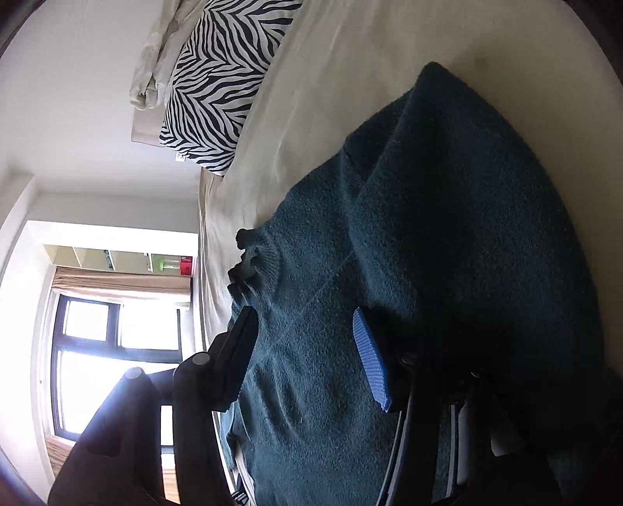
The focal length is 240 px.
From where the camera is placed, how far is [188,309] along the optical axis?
2351 mm

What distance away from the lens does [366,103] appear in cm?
13.4

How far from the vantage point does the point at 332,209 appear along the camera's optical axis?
0.149 meters

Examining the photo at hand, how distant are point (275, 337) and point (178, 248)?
2122 mm

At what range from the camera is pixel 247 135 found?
0.430 m

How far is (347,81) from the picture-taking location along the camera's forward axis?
0.152 metres

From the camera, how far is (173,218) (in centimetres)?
191.2

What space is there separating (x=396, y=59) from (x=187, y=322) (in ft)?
8.874

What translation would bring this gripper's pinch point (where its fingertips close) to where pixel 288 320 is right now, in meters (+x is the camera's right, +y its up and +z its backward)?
(-0.017, -0.022, -0.067)

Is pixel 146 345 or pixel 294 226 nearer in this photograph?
pixel 294 226

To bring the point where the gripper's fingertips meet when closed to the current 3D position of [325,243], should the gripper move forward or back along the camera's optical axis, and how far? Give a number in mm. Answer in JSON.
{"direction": "forward", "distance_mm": 27}

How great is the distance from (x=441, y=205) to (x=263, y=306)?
20.8cm

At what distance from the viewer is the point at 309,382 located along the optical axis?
159mm

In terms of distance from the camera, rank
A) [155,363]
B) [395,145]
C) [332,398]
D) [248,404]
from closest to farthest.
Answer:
1. [395,145]
2. [332,398]
3. [248,404]
4. [155,363]

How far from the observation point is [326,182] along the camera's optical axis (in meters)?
0.151

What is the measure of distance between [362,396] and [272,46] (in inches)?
22.45

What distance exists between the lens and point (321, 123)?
180mm

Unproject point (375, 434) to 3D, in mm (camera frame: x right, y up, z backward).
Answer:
(37, -98, -97)

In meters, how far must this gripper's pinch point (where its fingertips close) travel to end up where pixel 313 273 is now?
0.045

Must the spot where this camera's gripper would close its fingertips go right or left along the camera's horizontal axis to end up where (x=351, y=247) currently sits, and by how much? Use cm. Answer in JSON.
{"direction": "right", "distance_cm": 2.4}

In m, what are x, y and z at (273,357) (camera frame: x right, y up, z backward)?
(-0.032, -0.102, -0.215)

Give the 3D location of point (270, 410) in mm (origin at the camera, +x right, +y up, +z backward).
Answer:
(-40, -172, -218)

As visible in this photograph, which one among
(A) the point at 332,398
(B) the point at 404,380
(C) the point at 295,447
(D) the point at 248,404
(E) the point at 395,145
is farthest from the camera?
(D) the point at 248,404

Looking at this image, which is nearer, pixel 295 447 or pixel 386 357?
pixel 386 357

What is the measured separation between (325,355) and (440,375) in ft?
0.303

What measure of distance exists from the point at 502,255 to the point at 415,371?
0.159 feet
